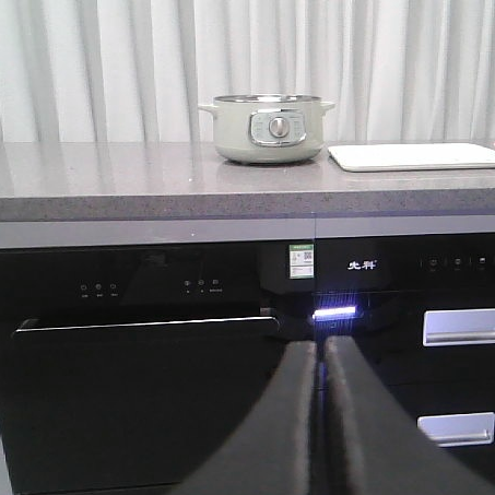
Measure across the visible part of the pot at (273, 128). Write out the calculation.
True size ~ 23.3 cm
Endpoints: (214, 130), (322, 127)
Size in the image = sqrt((322 - 214)**2 + (130 - 127)**2) = 108 px
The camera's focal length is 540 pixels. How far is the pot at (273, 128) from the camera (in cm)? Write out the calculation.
Depth = focal length * true size / size in the image = 540 * 23.3 / 108 = 116.5 cm
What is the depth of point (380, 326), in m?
1.044
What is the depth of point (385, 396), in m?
0.091
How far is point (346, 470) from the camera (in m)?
0.080
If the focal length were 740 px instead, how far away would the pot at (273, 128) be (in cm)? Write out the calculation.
Depth = focal length * true size / size in the image = 740 * 23.3 / 108 = 159.6 cm
